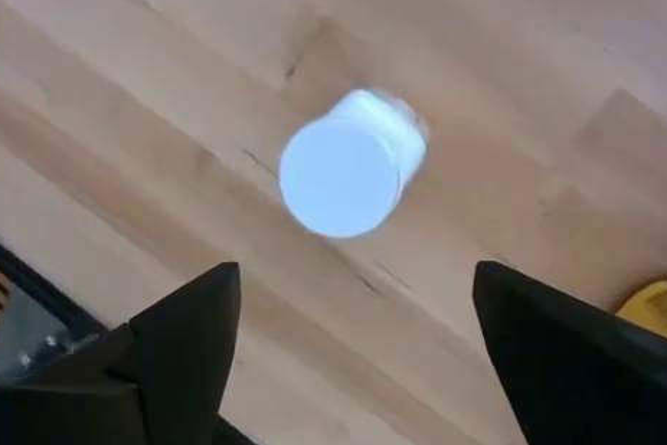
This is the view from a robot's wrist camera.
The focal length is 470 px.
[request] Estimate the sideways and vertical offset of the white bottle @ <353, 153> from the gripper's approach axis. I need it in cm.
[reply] 0.1 centimetres to the left and 2.0 centimetres up
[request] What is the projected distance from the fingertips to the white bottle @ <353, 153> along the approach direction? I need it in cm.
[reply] 4.8 centimetres
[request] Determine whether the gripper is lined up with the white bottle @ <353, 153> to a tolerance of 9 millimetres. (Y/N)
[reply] N
